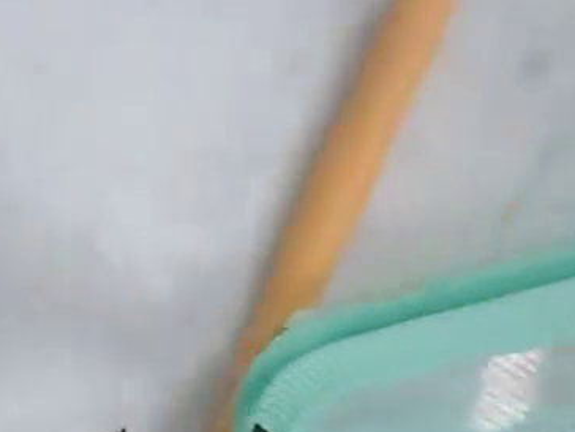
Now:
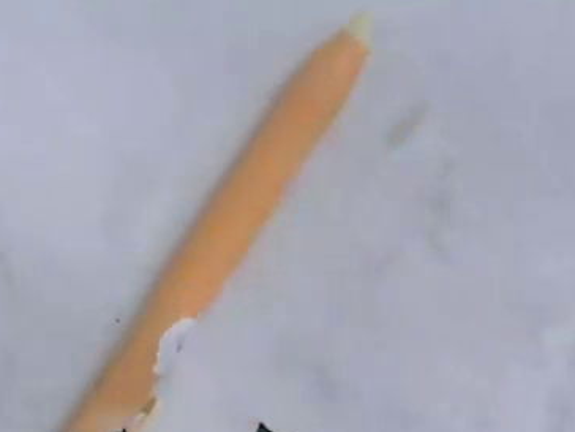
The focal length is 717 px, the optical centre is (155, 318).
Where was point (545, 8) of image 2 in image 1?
out of view
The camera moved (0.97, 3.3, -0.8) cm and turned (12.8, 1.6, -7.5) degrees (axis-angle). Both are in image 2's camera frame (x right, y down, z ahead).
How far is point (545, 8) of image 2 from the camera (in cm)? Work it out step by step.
Match in image 1: out of view, so can't triangulate
Depth by eye ≈ 13.8 cm
